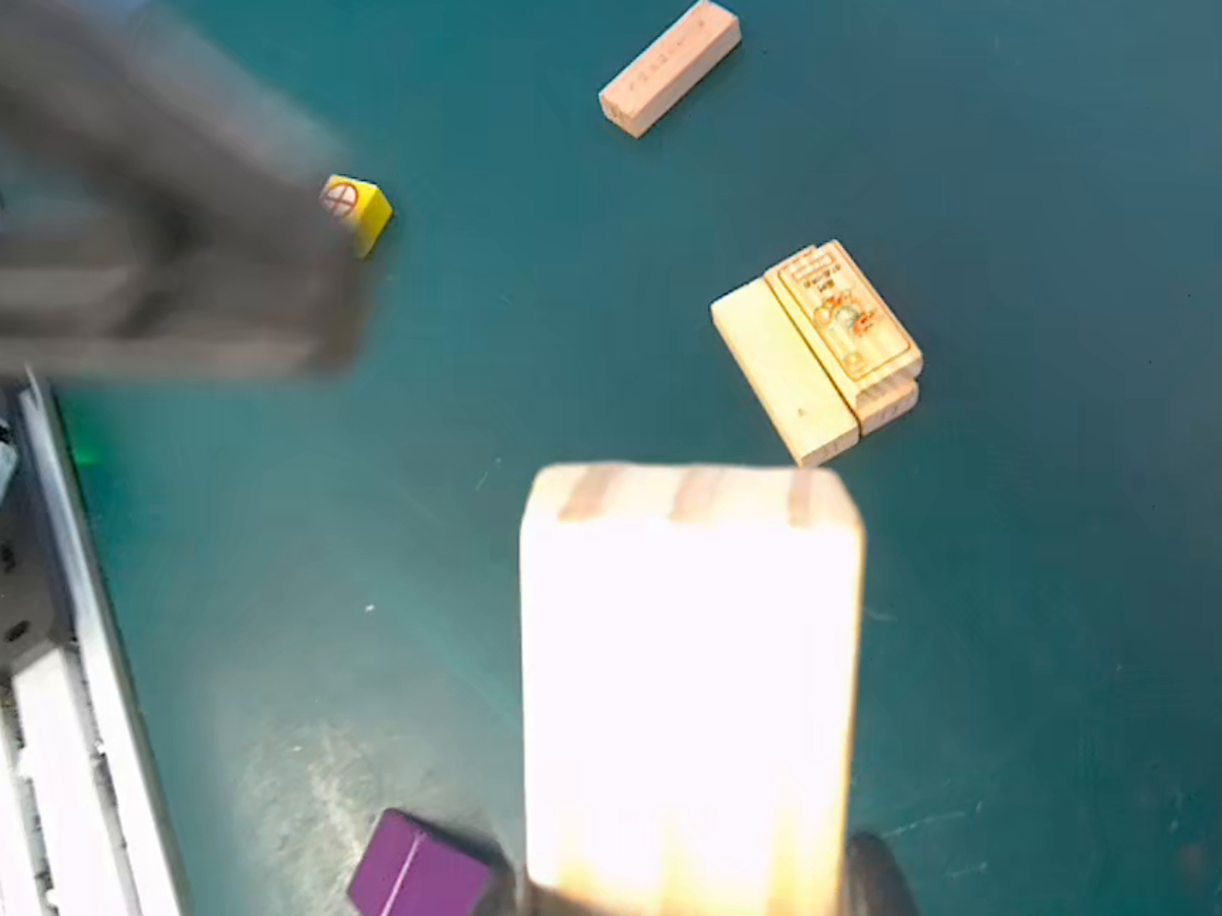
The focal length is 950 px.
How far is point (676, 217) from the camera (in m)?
0.439
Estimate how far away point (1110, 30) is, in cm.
43.7
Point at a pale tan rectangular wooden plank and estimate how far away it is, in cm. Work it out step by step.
Pixel: (686, 571)
Endpoints: (526, 792), (846, 802)
Size in the image = √((846 − 526)² + (802 − 792)²) = 320 px
True size ≈ 2.9 cm
Depth = focal length × true size / size in the image = 950 × 2.9 / 320 = 8.6 cm
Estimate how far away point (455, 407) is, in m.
0.416
